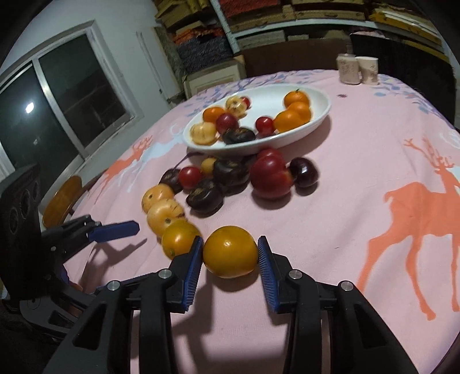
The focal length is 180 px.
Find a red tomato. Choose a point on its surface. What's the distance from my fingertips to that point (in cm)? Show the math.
Where the fingertips would meet: at (232, 245), depth: about 12.9 cm
Red tomato: at (189, 177), depth: about 20.9 cm
Forward = object depth - fingertip depth = 20.9 - 12.9 = 8.0 cm
Right of the fingertips: about -5.2 cm
Down from the fingertips: about -5.9 cm
Total distance = sqrt(forward^2 + right^2 + down^2) = sqrt(8.0^2 + (-5.2)^2 + (-5.9)^2) = 11.2 cm
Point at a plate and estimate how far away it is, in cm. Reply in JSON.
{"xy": [266, 97], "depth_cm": 33.8}
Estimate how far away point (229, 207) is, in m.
0.181
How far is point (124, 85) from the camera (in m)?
1.058
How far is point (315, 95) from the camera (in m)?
0.252
